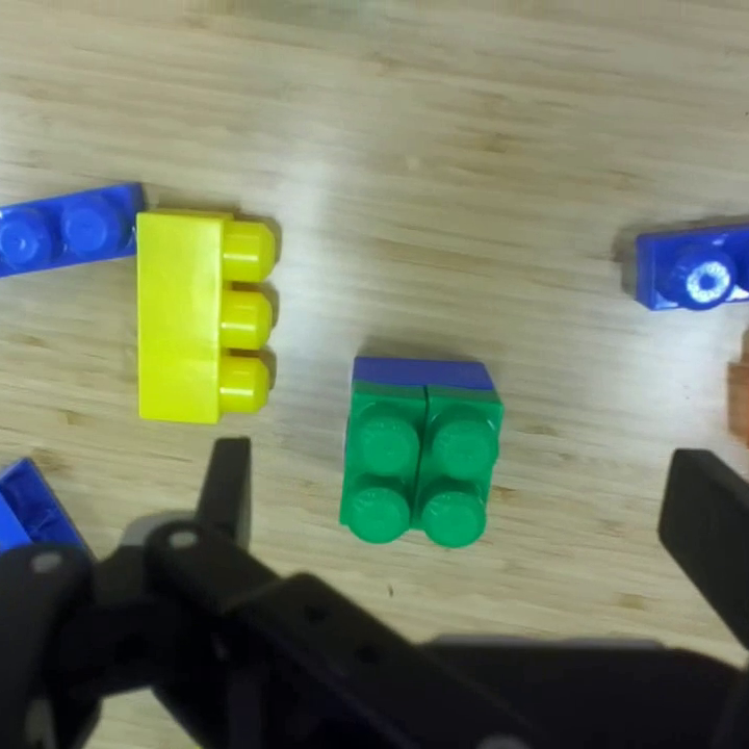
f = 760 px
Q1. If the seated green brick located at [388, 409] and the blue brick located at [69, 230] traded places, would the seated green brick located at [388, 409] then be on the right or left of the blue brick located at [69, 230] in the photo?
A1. Left.

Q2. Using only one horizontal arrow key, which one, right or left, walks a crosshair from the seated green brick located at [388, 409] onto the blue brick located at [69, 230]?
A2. Left.

